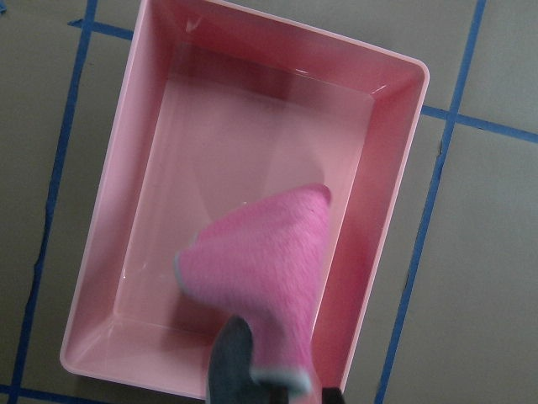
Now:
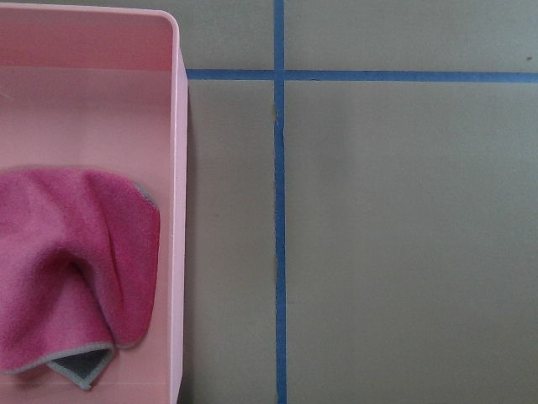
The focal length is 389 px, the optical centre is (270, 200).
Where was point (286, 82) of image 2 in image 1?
[456, 124]
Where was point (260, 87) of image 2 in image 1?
[433, 123]
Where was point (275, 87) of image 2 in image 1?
[445, 126]
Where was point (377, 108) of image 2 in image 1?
[523, 165]
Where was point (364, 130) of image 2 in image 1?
[508, 181]
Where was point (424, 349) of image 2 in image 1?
[505, 372]
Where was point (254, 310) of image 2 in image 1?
[379, 310]
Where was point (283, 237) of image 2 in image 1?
[419, 256]
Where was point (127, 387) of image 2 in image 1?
hidden
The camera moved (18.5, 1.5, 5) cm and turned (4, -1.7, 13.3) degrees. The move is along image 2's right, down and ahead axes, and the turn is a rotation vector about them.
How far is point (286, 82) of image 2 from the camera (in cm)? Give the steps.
In image 1: (456, 124)
Lens distortion: small
Without the rotation = (456, 124) rotated by (-4, 1.7, -13.3) degrees = (448, 109)
Shift in x = 448 - 286 = 162 px
Pixels from centre = 448 - 270 = 178 px
Depth = (focal length · move right - pixels from centre · move ahead) / shift = (389 · 18.5 - 178 · 5) / 162 = (7196.5 - 890) / 162 = 6306.5 / 162 = 38.9 cm
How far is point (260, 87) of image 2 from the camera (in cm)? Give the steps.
In image 1: (433, 123)
Lens distortion: small
Without the rotation = (433, 123) rotated by (-4, 1.7, -13.3) degrees = (425, 113)
Shift in x = 425 - 260 = 165 px
Pixels from centre = 425 - 270 = 155 px
Depth = (focal length · move right - pixels from centre · move ahead) / shift = (389 · 18.5 - 155 · 5) / 165 = (7196.5 - 775) / 165 = 6421.5 / 165 = 38.9 cm
